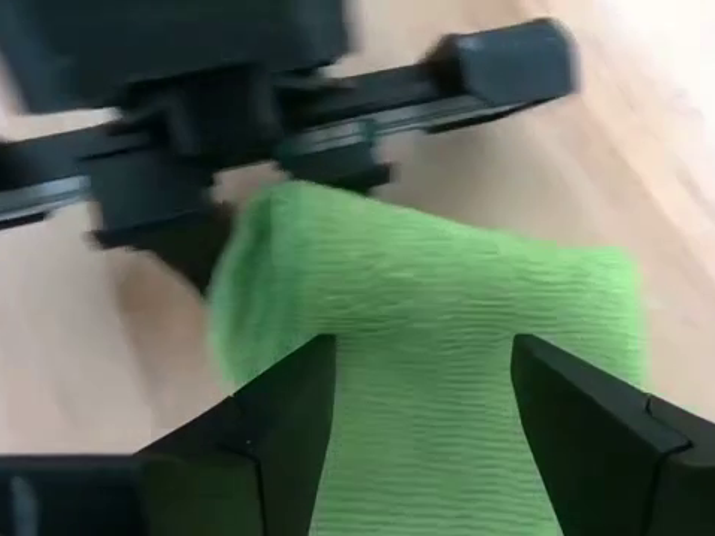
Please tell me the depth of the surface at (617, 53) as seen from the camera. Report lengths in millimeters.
181 mm
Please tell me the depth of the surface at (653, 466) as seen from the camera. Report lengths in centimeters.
5.9 cm
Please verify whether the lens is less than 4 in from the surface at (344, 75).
No
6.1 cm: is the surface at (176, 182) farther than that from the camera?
Yes
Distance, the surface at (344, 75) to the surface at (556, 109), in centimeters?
8.3 cm
